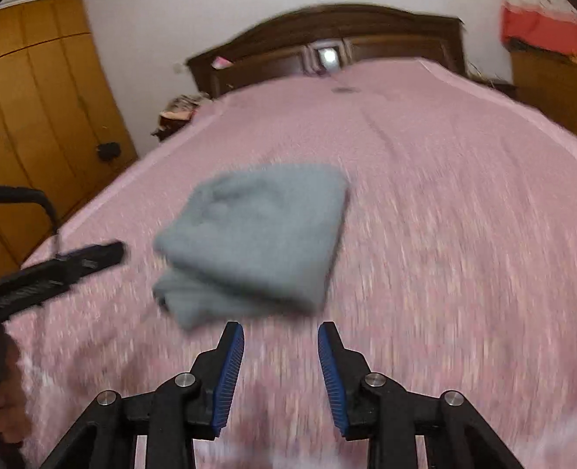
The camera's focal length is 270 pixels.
Which of the spot at pixel (x=153, y=78) or the spot at pixel (x=361, y=329) is the shorter distance from the camera?
the spot at pixel (x=361, y=329)
Can you tell me whether the spot at pixel (x=278, y=192) or the spot at pixel (x=228, y=85) is closer to the camera?
the spot at pixel (x=278, y=192)
Check: the spot at pixel (x=186, y=296) nearer than 10 centimeters to camera? True or false?
false
From this vantage point, how far off is the spot at pixel (x=204, y=54)? Round it.
149 centimeters
From the camera, how far is the spot at pixel (x=297, y=273)? Round it.
18 centimeters
I want to know how far the spot at pixel (x=278, y=192) is from the spot at pixel (x=361, y=329). Round it.
15 centimeters
Determine the distance from the spot at pixel (x=153, y=78) to the spot at pixel (x=228, y=85). Round it.
57 centimeters
